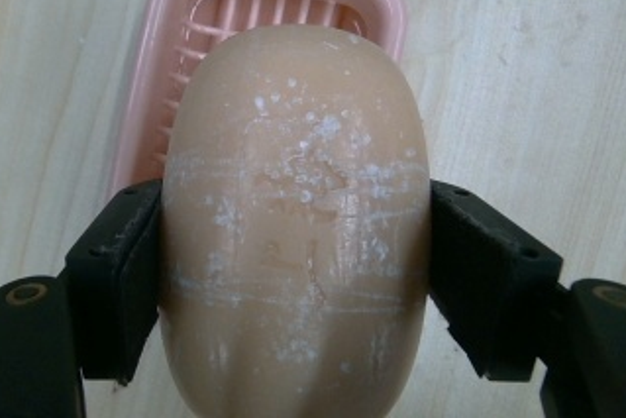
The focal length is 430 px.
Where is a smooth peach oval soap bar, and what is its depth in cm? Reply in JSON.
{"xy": [297, 177], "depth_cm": 7.5}
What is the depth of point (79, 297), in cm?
6.8
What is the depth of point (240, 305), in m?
0.074
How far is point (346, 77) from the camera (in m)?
0.080
